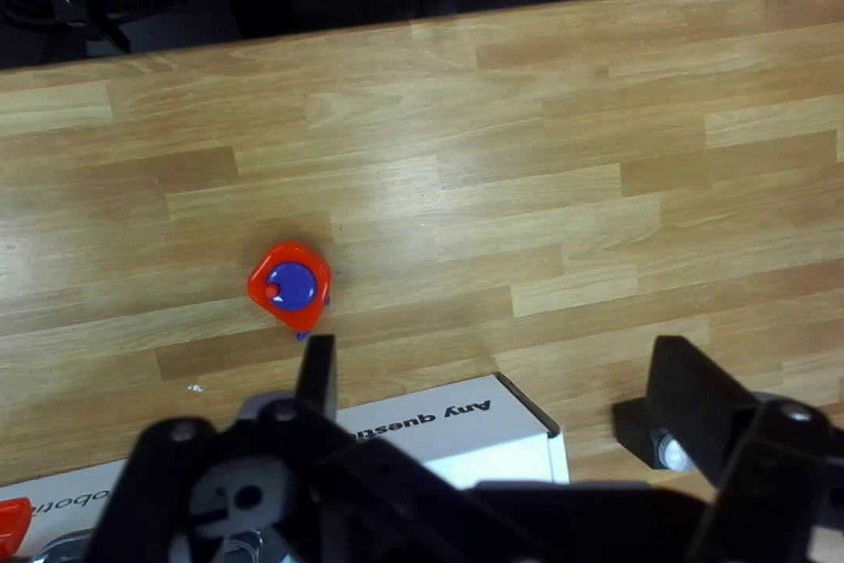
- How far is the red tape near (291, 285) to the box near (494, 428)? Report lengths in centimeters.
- Approximately 16.6 cm
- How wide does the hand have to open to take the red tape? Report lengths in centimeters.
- Approximately 5.5 cm
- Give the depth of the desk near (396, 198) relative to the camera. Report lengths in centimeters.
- Approximately 42.9 cm
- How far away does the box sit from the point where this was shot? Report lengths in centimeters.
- Approximately 37.3 cm
